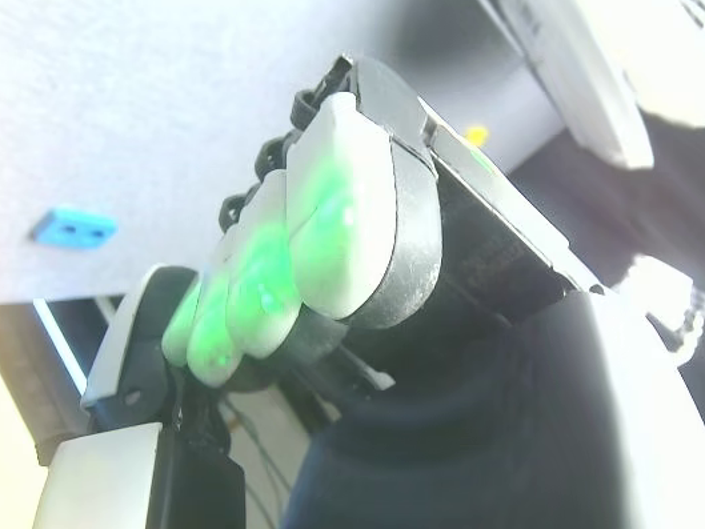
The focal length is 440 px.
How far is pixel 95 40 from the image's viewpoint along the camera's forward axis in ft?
0.744

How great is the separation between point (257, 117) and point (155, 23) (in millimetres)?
102

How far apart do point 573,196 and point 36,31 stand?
2.763 ft

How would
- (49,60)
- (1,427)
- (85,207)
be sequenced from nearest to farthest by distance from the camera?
(49,60)
(85,207)
(1,427)

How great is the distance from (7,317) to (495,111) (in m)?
0.632

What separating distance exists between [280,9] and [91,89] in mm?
110

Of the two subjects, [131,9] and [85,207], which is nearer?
[131,9]

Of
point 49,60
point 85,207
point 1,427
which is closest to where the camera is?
point 49,60

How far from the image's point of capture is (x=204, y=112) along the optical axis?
0.993ft

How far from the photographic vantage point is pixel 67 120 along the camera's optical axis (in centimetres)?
25.3

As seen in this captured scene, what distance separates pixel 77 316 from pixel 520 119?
0.658 m

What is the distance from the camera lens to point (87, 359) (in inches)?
22.42

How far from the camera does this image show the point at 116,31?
0.229m

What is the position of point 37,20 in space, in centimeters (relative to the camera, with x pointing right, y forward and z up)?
(-13.1, 20.6, 10.2)

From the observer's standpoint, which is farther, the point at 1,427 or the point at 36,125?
the point at 1,427

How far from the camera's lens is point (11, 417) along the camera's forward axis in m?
0.490

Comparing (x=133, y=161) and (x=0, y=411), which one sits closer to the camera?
(x=133, y=161)

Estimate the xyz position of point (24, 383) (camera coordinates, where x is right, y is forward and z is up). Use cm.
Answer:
(-36.1, 51.4, -13.2)

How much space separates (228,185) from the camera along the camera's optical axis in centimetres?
38.0

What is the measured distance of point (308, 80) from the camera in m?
0.330

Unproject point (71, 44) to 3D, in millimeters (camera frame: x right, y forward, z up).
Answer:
(-127, 222, 100)

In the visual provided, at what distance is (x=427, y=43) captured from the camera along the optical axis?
0.369 metres

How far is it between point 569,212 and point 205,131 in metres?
0.748
